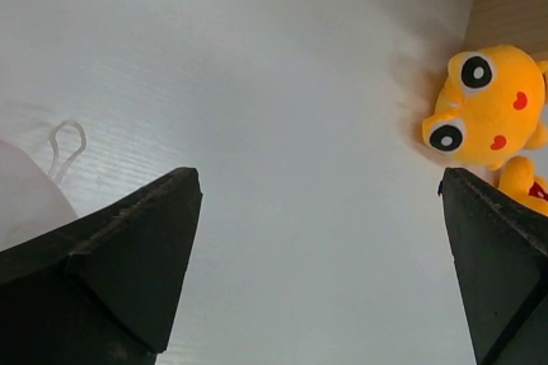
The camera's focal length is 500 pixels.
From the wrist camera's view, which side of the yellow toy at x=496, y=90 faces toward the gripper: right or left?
Left.
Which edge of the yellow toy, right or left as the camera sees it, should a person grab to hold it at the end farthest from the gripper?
Right.
